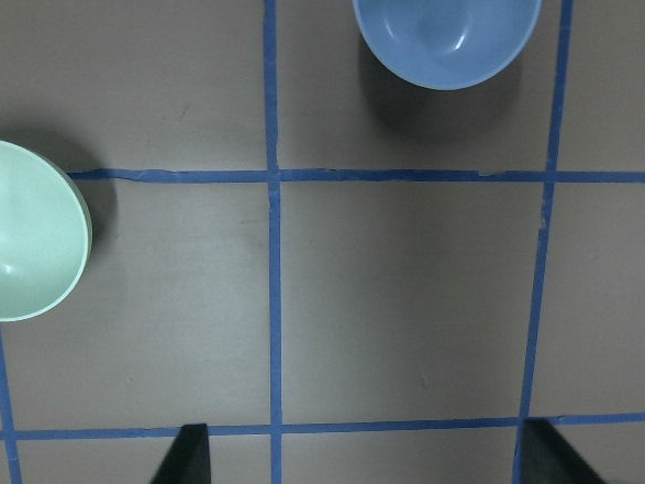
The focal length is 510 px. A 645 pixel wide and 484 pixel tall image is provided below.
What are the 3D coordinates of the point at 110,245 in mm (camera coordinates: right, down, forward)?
(-180, 3, 432)

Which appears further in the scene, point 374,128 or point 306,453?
point 306,453

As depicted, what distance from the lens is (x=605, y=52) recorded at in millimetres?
431

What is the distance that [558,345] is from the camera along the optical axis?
486mm

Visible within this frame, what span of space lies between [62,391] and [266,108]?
0.311 metres

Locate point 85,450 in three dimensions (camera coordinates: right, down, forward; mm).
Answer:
(-221, 194, 471)

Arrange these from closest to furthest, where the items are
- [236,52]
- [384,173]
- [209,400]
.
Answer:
[236,52] < [384,173] < [209,400]

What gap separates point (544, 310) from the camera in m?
0.477

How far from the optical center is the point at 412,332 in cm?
47.1

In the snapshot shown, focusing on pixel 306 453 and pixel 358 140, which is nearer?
pixel 358 140

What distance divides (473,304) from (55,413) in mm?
395

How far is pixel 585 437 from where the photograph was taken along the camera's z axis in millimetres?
510

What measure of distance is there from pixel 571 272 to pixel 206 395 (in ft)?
1.170

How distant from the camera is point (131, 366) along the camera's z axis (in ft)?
1.499

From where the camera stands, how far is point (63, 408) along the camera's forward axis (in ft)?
1.510

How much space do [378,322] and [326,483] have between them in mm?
173

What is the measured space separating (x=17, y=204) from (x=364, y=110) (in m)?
0.291

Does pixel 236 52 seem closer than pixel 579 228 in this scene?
Yes

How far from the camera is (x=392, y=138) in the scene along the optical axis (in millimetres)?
432

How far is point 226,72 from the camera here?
411 mm

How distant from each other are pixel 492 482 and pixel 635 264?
0.255 meters

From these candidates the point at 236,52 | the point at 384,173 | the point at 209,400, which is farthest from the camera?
the point at 209,400

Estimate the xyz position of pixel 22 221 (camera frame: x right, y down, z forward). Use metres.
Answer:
(-0.243, -0.016, 0.412)
